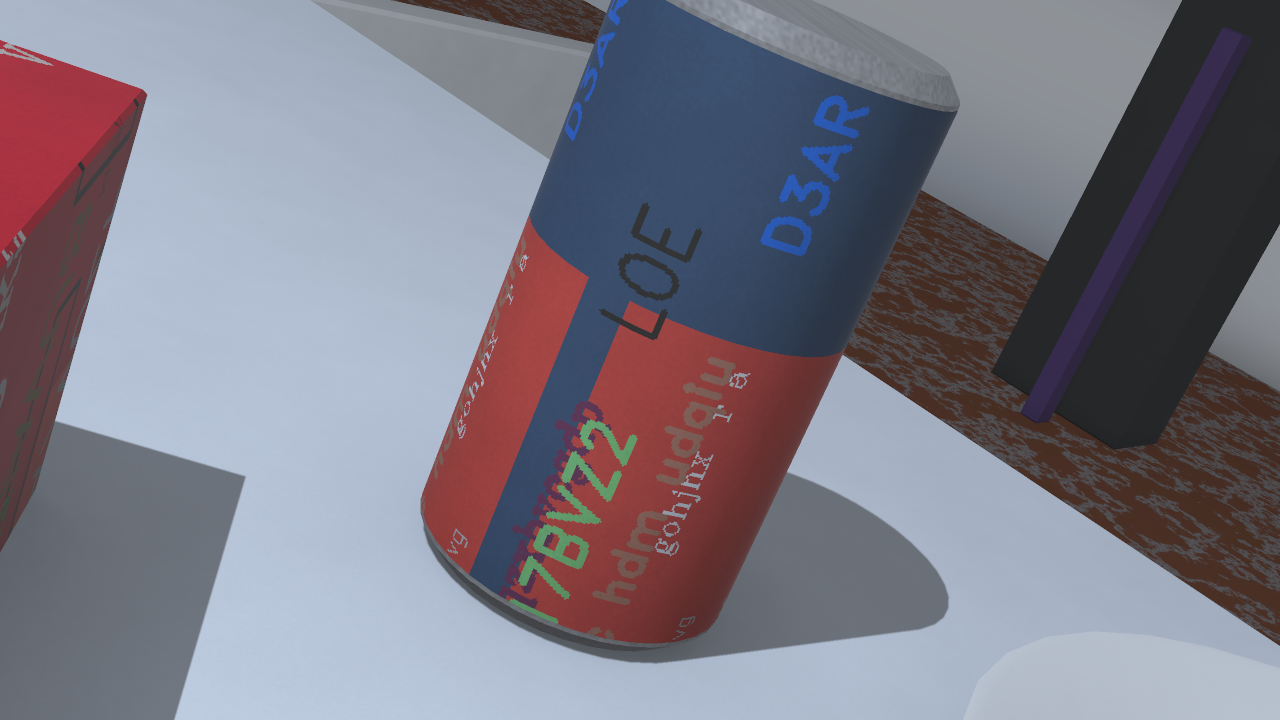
1. I need the actual distance from the can @ (678, 310) to the surface at (113, 558), not the on-screen one. Answer in millimeters. Roughly is fine.
About 105 millimeters.
2. How far back from the lens is the can @ (678, 310) (millimeters)? Roughly is fine.
About 262 millimeters.
3. What depth would a depth sensor at the camera report for the surface at (113, 558) (millimeters)? Roughly is fine.
About 258 millimeters.
4. What's the camera depth reading for the surface at (935, 648) (millimeters)? Roughly is fine.
About 348 millimeters.
5. Say which is more distant from the camera: the surface at (405, 279) or the surface at (564, 99).
The surface at (564, 99).
6. Can you tell me which is farther away, the surface at (1152, 393) or the surface at (360, 670)?
The surface at (1152, 393).
7. Would you say the surface at (666, 72) lies more than 300 millimeters from where the camera is?
No.
8. Give the 3D distance separating the surface at (1152, 393) and the surface at (564, 99). Answer in millimeters. Roughly is fine.
About 2078 millimeters.
